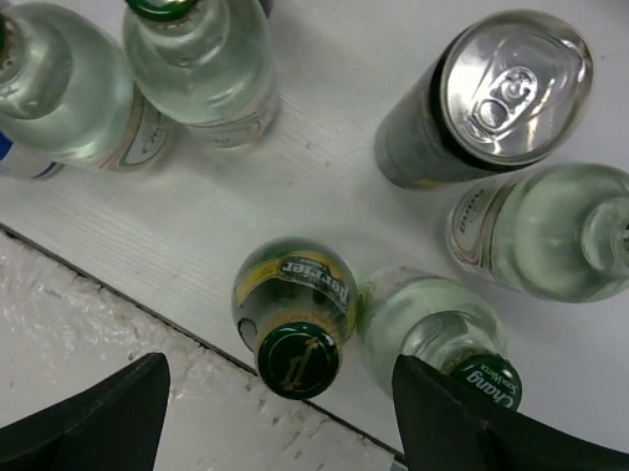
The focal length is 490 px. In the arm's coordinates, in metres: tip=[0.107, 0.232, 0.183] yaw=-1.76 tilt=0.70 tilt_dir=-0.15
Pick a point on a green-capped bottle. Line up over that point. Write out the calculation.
Green-capped bottle: at (52, 81)
Spot straight below the gripper: (279, 365)
Gap right in the image: about -0.087 m
Gap up in the image: about 0.096 m
Image right, in the arm's axes = (cos(yaw), sin(yaw)) = (cos(-1.76), sin(-1.76)) = (-0.188, -0.982)
Image up, in the arm's axes = (-sin(yaw), cos(yaw)) = (0.982, -0.188)
Move = gap right * image right + gap up * image up = -0.087 * (-0.188, -0.982) + 0.096 * (0.982, -0.188) = (0.111, 0.067) m
Goal = tip + move = (0.107, 0.232) + (0.111, 0.067) = (0.218, 0.299) m
Length of the move = sqrt(0.111^2 + 0.067^2) = 0.130 m
Lined up already (within 0.02 m)? 0.130 >= 0.02, so no
